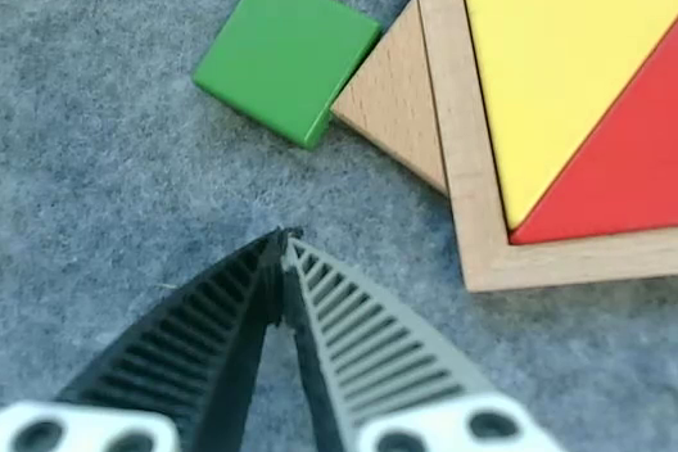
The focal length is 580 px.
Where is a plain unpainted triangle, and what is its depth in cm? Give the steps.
Location: (397, 96)
Edge pixels: (331, 110), (432, 94)
Apparent size = √((432 − 331)² + (110 − 94)²) = 102 px
Physical size ≈ 2.4 cm
Distance from the camera = focal length × physical size / apparent size = 580 × 2.4 / 102 = 13.6 cm
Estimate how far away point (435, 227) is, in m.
0.14
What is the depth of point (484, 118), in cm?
13.1
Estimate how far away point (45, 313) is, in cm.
16.2
